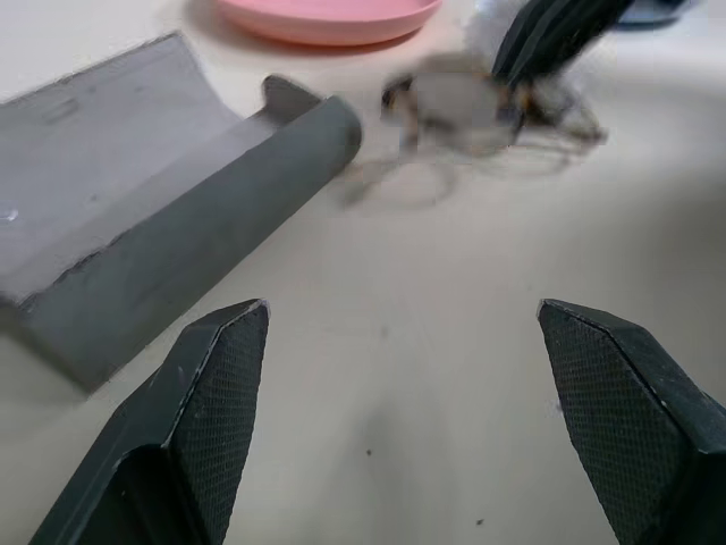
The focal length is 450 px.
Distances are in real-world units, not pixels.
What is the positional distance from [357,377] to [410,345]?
21 mm

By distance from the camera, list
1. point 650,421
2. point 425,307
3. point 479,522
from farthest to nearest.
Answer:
point 425,307 > point 479,522 > point 650,421

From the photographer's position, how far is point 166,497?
0.06m

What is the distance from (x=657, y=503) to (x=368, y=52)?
308 millimetres

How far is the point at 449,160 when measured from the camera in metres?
0.23

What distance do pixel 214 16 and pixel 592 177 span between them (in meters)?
0.29

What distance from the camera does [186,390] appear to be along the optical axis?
2.50 inches

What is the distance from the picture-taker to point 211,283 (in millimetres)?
163

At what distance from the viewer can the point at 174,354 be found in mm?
72

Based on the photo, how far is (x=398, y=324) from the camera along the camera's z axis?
0.15 metres

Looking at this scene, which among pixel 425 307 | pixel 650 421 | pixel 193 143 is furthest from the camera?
pixel 193 143

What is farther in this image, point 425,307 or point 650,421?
point 425,307

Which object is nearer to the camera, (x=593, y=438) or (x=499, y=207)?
(x=593, y=438)

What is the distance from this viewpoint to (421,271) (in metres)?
0.17

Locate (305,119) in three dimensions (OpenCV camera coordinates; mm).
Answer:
(-24, -65, 186)

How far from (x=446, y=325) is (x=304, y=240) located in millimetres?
67

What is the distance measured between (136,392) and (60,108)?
17.8 cm

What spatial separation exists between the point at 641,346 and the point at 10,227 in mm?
216

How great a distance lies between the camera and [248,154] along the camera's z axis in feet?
0.55

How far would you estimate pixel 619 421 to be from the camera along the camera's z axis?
0.07 meters

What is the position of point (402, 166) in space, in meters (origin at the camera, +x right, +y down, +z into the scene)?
(0.019, -0.053, 0.219)

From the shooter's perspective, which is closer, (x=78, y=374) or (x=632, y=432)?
(x=632, y=432)

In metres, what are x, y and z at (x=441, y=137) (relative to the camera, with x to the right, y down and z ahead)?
(0.042, -0.073, 0.237)
